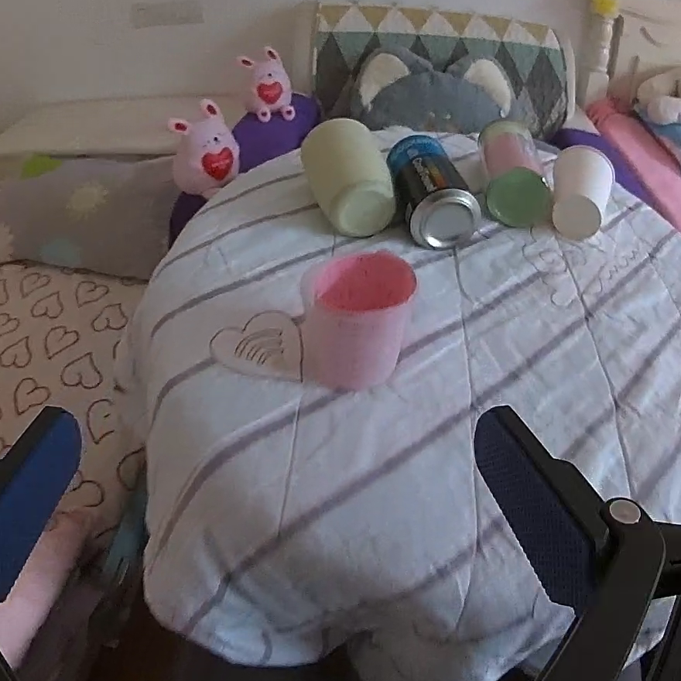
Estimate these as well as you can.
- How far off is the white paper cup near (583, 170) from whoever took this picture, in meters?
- I'd estimate 0.396 meters.
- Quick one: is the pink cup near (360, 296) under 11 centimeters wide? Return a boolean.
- true
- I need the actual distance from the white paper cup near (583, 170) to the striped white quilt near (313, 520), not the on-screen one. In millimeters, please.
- Looks like 407 millimeters.
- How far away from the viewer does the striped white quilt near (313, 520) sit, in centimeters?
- Close to 23.4 centimeters.
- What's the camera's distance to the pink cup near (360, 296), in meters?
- 0.296 meters or so.
